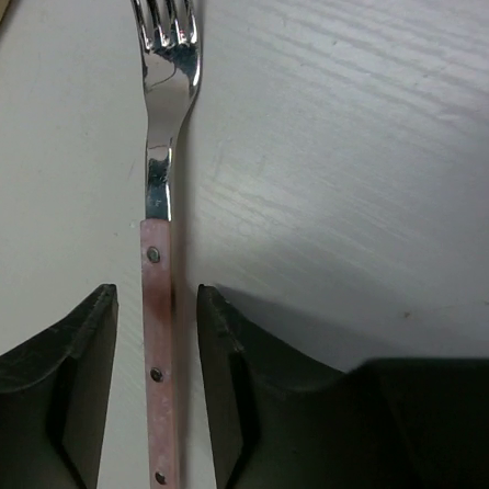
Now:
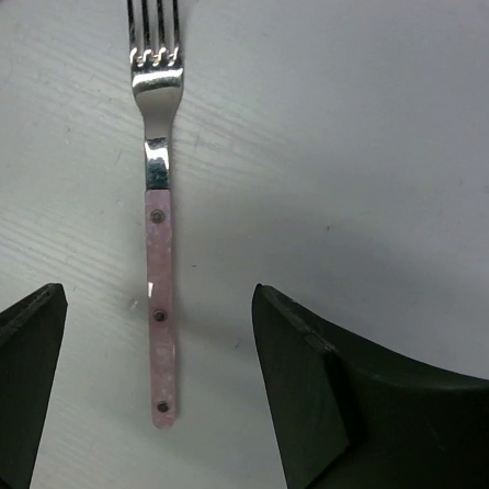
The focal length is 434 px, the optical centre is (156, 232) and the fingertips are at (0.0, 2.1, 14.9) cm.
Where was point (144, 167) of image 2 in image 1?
[144, 188]
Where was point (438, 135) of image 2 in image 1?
out of view
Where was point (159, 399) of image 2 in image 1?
[156, 470]
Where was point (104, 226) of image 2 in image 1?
[118, 250]
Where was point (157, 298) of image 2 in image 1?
[153, 354]
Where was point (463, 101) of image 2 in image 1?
out of view
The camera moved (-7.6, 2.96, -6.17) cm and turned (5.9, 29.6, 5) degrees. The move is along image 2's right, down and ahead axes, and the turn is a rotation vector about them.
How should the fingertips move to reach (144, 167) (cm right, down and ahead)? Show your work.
Same point in image 1: (144, 188)
Lens distortion: small
Corrected for the turn = (144, 188) rotated by (-5.9, -29.6, -5) degrees = (-108, 243)
Shift in x = -108 - 144 = -252 px
Pixels from centre = -108 - 156 = -264 px
Depth = (focal length × move right - pixels from centre × move ahead) / shift = (434 × (-7.6) - (-264) × (-6.17)) / (-252) = (-3298.4 - 1628.88) / (-252) = -4927.28 / (-252) = 19.6 cm
Right of the camera = (x - centre x) × depth / focal length = (144 - 156) × 19.6 / 434 = -0.5 cm
Down from the camera = (y - centre y) × depth / focal length = (167 - 232) × 19.6 / 434 = -2.9 cm
Offset = (right, down, depth) - fingertips = (-0.5, -2.9, 19.6) - (0.0, 2.1, 14.9) = (-0.5, -5.0, 4.7) cm
Between the fingers? no
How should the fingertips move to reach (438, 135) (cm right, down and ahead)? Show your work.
Same point in image 1: out of view, so can't triangulate
Depth by eye ≈ 18.3 cm
Right of the camera ≈ 12.1 cm
Down from the camera ≈ -4.2 cm
Offset = (right, down, depth) - fingertips = (12.1, -4.2, 18.3) - (0.0, 2.1, 14.9) = (12.1, -6.3, 3.4) cm
Between the fingers? no
